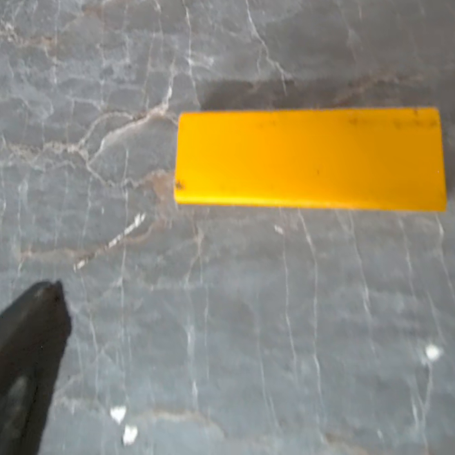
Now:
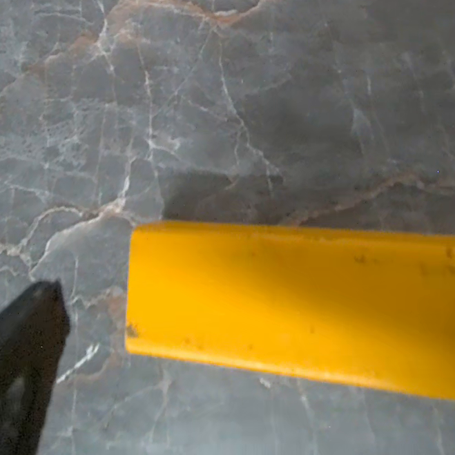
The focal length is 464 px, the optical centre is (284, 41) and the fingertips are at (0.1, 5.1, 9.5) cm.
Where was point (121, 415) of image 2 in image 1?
[163, 264]
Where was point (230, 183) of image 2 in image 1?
[253, 87]
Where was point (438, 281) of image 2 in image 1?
[408, 131]
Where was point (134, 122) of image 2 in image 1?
[176, 46]
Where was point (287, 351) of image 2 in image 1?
[299, 188]
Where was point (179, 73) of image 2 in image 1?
[214, 8]
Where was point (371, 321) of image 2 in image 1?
[360, 162]
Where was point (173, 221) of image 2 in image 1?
[210, 110]
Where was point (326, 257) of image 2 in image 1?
[328, 121]
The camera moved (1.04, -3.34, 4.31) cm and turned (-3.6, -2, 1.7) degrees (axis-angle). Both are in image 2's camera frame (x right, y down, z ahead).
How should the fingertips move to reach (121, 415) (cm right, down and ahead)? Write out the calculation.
In image 1: (163, 264)
Lens distortion: small
With the camera's turn undone = (163, 264) rotated by (3.6, 2, -1.7) degrees = (189, 231)
Parallax in y = 231 − 415 = -184 px
Pixels from centre = 231 − 41 = 190 px
Depth = (focal length × move down − pixels from centre × move ahead) ÷ parallax = (464 × (-3.34) − 190 × 4.31) ÷ (-184) = (-1549.76 − 818.9) ÷ (-184) = -2368.66 ÷ (-184) = 12.9 cm
Right of the camera ≈ -4.5 cm
Down from the camera ≈ 9.7 cm
Offset = (right, down, depth) − fingertips = (-4.5, 9.7, 12.9) − (0.1, 5.1, 9.5) = (-4.6, 4.6, 3.4) cm
Between the fingers? no
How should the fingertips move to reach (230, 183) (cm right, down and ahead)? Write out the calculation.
In image 1: (253, 87)
Lens distortion: small
With the camera's turn undone = (253, 87) rotated by (3.6, 2, -1.7) degrees = (270, 58)
Parallax in y = 58 − 183 = -125 px
Pixels from centre = 58 − 41 = 17 px
Depth = (focal length × move down − pixels from centre × move ahead) ÷ parallax = (464 × (-3.34) − 17 × 4.31) ÷ (-125) = (-1549.76 − 73.27) ÷ (-125) = -1623.03 ÷ (-125) = 13.0 cm
Right of the camera ≈ -1.5 cm
Down from the camera ≈ 3.7 cm
Offset = (right, down, depth) − fingertips = (-1.5, 3.7, 13.0) − (0.1, 5.1, 9.5) = (-1.6, -1.4, 3.5) cm
Between the fingers? no
